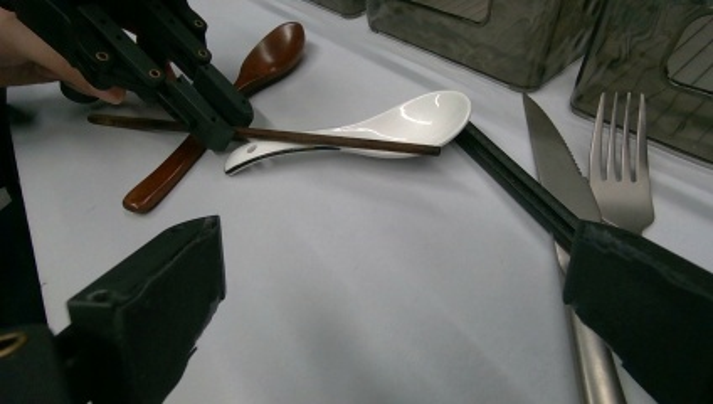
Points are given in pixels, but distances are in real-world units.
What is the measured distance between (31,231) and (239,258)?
0.127 m

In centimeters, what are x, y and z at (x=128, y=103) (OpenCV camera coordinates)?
(-17.1, -7.4, 27.2)

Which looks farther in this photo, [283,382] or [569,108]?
[569,108]

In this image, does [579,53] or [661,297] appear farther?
[579,53]

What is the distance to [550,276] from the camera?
13.9 centimetres

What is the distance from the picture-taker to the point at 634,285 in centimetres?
6.8

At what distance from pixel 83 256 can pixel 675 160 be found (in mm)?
286

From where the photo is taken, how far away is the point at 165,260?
62mm

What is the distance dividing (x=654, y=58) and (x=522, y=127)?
0.060 m

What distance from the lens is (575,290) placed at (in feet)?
0.267

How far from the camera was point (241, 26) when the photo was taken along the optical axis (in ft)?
1.110

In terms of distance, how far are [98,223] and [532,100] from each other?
0.248m

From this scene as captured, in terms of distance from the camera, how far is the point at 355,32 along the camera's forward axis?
0.966 feet

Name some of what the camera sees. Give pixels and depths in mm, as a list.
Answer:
- knife (545,159): 176 mm
- black chopstick (513,184): 165 mm
- fork (619,169): 165 mm

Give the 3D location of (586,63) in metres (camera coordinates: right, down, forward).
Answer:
(0.113, -0.068, 0.179)

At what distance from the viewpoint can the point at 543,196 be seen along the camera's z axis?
0.511 ft

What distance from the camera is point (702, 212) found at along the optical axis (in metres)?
0.148

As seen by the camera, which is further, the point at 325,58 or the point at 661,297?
the point at 325,58
